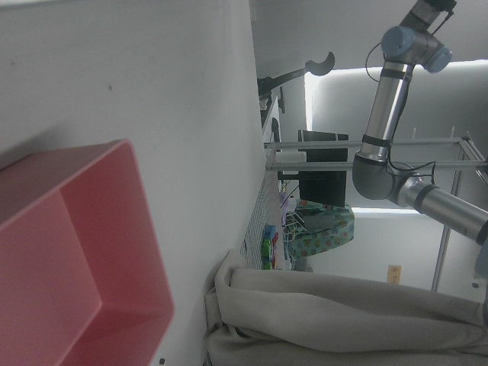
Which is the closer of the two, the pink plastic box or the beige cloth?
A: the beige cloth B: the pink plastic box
B
